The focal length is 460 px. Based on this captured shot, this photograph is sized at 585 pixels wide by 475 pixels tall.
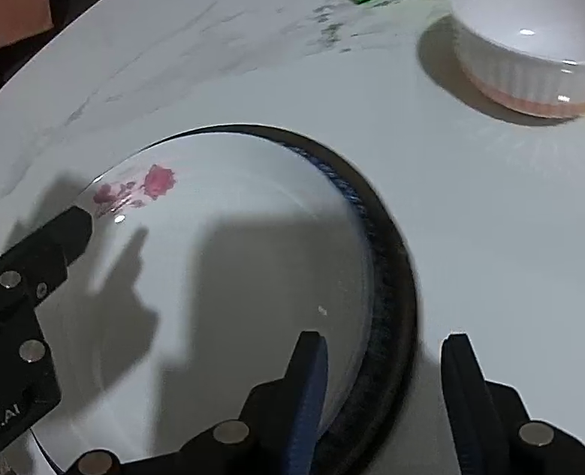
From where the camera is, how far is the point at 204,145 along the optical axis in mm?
225

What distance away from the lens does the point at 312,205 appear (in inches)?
7.89

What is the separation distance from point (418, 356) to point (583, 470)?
12.4 centimetres

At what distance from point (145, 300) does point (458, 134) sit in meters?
0.189

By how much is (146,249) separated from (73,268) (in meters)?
0.044

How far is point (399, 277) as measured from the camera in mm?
174

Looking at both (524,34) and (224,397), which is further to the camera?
(524,34)

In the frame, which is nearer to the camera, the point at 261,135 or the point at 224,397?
the point at 224,397

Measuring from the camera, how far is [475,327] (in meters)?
0.182

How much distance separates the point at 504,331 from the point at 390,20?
0.807ft

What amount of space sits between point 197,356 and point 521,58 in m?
0.203

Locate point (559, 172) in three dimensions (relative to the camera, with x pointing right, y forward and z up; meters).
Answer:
(0.138, 0.209, 0.034)

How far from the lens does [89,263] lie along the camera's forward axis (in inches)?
9.13

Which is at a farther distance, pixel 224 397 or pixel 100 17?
pixel 100 17

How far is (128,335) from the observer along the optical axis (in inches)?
8.60

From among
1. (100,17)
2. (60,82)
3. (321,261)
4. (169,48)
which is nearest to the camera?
(321,261)

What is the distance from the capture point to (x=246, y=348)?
200mm

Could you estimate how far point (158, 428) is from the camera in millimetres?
190

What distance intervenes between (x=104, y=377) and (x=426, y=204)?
18.2 centimetres

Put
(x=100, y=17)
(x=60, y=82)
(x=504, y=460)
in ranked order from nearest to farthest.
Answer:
(x=504, y=460), (x=60, y=82), (x=100, y=17)

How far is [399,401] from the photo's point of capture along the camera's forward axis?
6.07 inches

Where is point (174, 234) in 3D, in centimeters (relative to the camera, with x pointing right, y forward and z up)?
(-6.2, 23.8, 0.1)

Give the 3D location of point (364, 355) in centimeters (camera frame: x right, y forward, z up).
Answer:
(2.4, 15.2, -4.0)
